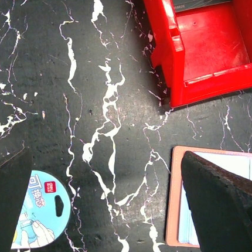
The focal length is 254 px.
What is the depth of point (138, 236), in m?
0.268
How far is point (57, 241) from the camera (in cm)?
26.6
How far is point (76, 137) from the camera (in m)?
0.275
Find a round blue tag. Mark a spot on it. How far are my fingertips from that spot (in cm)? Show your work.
Where the fingertips would meet: at (104, 156), depth ≈ 14.9 cm
Round blue tag: at (43, 208), depth ≈ 26.6 cm
Forward = object depth - fingertip depth = 26.6 - 14.9 = 11.7 cm
Right of the fingertips ≈ -6.6 cm
Down from the fingertips ≈ 6.9 cm
Total distance = √(forward² + right² + down²) = √(11.7² + (-6.6)² + 6.9²) = 15.1 cm
